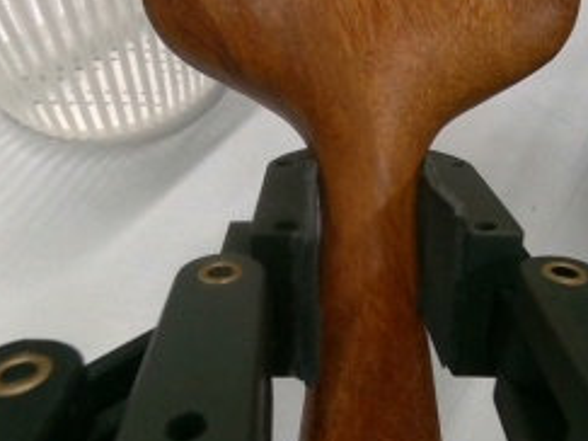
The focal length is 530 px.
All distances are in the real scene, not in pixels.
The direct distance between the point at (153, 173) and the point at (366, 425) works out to 193 millimeters.
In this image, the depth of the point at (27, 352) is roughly 63 millimeters.
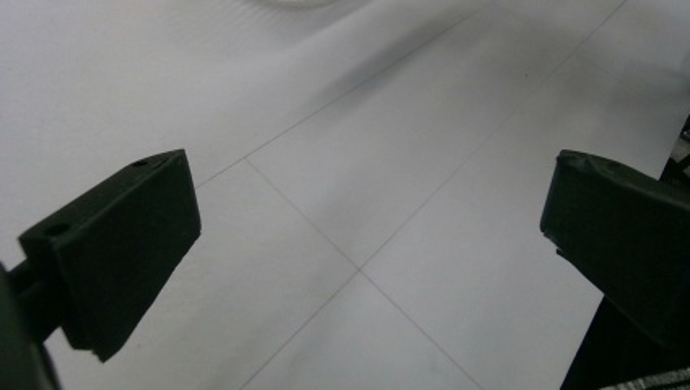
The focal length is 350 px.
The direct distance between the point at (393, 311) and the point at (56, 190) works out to 181 millimeters.
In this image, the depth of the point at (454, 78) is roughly 277 millimeters.
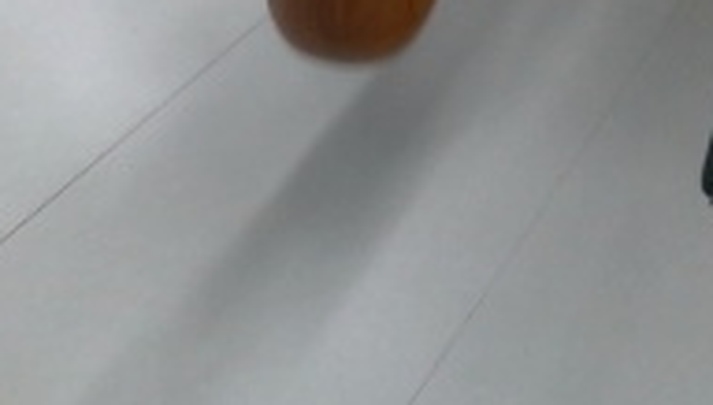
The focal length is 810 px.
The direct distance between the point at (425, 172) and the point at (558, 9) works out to 82 millimeters.
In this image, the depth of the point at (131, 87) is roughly 203 millimeters.
